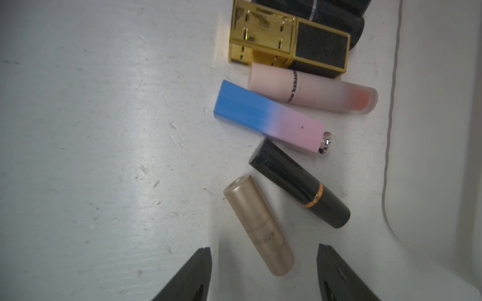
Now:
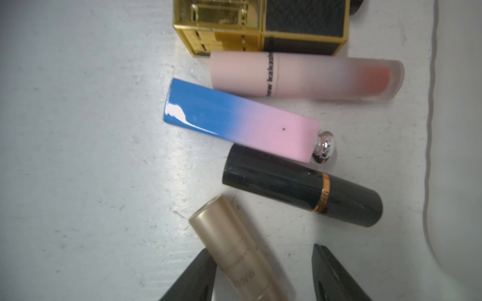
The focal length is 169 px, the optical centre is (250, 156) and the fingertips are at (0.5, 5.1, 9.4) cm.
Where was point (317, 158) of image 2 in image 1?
[321, 151]
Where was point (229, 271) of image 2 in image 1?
[253, 232]
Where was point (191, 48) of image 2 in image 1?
[230, 56]
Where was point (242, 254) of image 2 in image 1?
[265, 221]
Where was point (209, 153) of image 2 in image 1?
[237, 141]
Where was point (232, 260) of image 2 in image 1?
[257, 224]
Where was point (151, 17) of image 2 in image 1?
[196, 24]
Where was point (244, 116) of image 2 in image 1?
[275, 115]
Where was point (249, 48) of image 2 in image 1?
[276, 64]
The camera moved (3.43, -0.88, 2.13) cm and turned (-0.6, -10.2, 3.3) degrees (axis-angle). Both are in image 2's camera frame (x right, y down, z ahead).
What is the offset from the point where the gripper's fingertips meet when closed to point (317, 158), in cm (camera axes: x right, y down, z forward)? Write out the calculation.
Same point in image 1: (321, 151)
Lens distortion: small
With the camera's turn undone = (321, 151) rotated by (0.6, 10.2, -3.3) degrees = (359, 143)
Parallax in x = 359 - 317 = 42 px
Pixels from centre = 359 - 250 = 109 px
Depth = (focal length * move right - pixels from centre * move ahead) / parallax = (169 * 3.43 - 109 * 2.13) / 42 = (579.67 - 232.17) / 42 = 347.5 / 42 = 8.3 cm
Right of the camera = (x - centre x) * depth / focal length = (317 - 250) * 8.3 / 169 = 3.3 cm
Down from the camera = (y - centre y) * depth / focal length = (158 - 156) * 8.3 / 169 = 0.1 cm
From the fingertips = (right, down, depth) - fingertips = (3.3, 0.1, 8.3) - (0.5, 5.1, 9.4) = (2.8, -5.0, -1.1) cm
Would the fingertips close on that exact spot? no
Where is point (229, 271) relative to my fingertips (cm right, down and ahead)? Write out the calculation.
Same point in image 1: (253, 232)
Lens distortion: small
With the camera's turn undone = (253, 232) rotated by (0.6, 10.2, -3.3) degrees = (288, 230)
Parallax in x = 288 - 229 = 59 px
Pixels from centre = 288 - 250 = 38 px
Depth = (focal length * move right - pixels from centre * move ahead) / parallax = (169 * 3.43 - 38 * 2.13) / 59 = (579.67 - 80.94) / 59 = 498.73 / 59 = 8.5 cm
Right of the camera: about -1.1 cm
Down from the camera: about 5.4 cm
From the fingertips = (right, down, depth) - fingertips = (-1.1, 5.4, 8.5) - (0.5, 5.1, 9.4) = (-1.6, 0.3, -0.9) cm
Would the fingertips close on that exact spot? yes
